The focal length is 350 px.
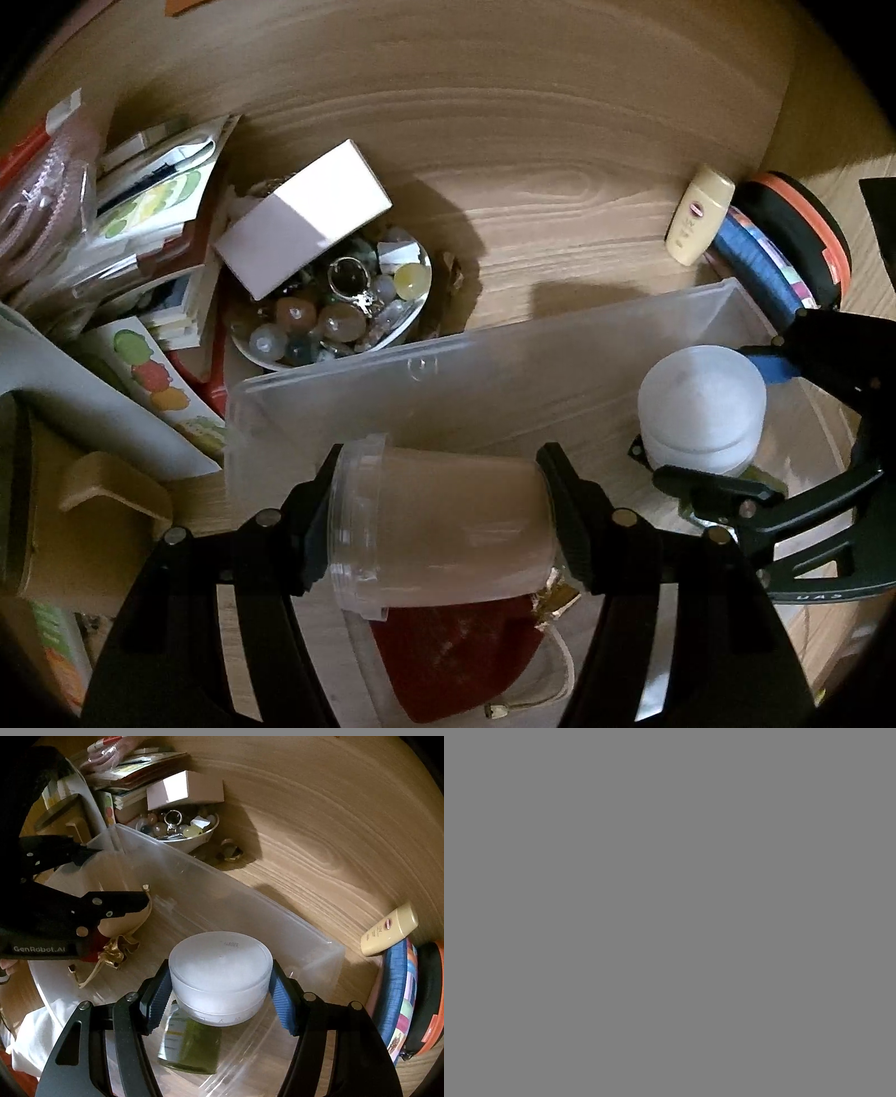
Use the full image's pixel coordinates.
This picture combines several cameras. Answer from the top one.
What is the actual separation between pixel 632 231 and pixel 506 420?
234 mm

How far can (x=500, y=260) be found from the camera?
256 millimetres

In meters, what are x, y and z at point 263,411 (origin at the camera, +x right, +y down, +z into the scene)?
(-0.065, 0.018, 0.109)

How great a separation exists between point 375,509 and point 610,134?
268mm

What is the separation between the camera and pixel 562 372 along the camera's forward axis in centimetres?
15.5

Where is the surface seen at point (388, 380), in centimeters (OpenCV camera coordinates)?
(-2.1, 0.7, 11.9)

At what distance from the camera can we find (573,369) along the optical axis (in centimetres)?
15.6

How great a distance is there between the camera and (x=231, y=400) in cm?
10.1

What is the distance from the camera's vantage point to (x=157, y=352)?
0.307 feet

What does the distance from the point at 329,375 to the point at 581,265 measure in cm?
22.7

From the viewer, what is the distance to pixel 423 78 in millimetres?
138

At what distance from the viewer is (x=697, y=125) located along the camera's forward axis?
7.26 inches

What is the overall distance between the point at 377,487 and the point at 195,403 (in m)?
0.096

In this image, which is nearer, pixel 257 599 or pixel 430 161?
pixel 257 599

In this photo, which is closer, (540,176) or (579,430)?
(579,430)

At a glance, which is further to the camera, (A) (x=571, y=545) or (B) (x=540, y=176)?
(B) (x=540, y=176)

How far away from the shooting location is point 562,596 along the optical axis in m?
0.110
